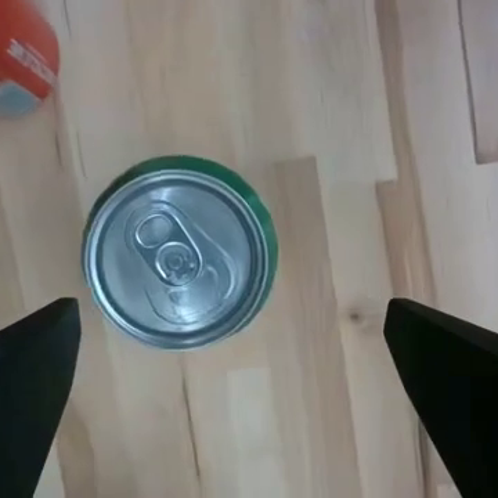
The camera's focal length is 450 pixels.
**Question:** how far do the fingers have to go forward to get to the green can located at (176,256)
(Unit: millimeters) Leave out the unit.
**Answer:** 28

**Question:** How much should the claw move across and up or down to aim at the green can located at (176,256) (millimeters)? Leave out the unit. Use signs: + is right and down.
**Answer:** (-18, -6)

